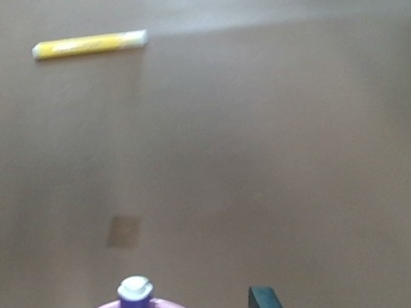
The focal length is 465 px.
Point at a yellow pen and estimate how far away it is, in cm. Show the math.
Location: (91, 45)
Edges: (32, 52), (147, 38)
Apparent size = √((147 − 32)² + (52 − 38)²) = 116 px
Real size ≈ 14.0 cm
Depth = focal length × real size ÷ apparent size = 465 × 14.0 ÷ 116 = 56.1 cm
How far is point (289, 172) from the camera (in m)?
0.409
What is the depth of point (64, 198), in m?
0.401
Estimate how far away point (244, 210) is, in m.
0.383
